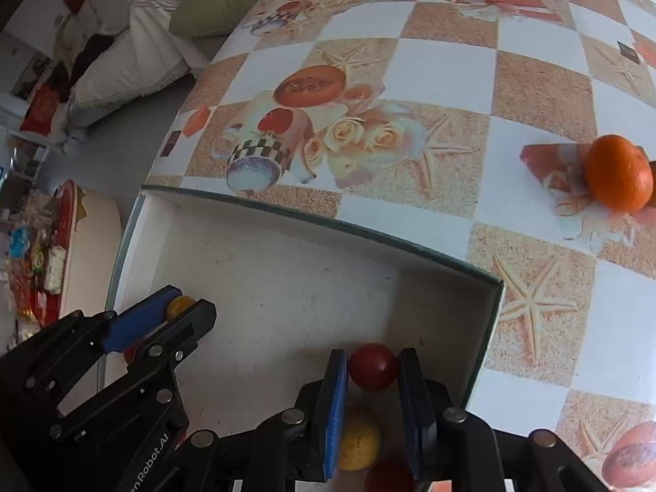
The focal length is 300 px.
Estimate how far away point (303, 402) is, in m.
0.087
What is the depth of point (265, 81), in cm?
17.6
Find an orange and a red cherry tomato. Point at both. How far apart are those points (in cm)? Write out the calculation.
Orange: pixel (618, 174), depth ≈ 9.1 cm
Red cherry tomato: pixel (374, 365), depth ≈ 11.5 cm
Difference in the image plane ≈ 13.3 cm
Depth difference = 11.5 - 9.1 = 2.4 cm
Total distance = sqrt(difference in the image plane^2 + depth difference^2) = sqrt(13.3^2 + 2.4^2) = 13.5 cm
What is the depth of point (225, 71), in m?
0.193
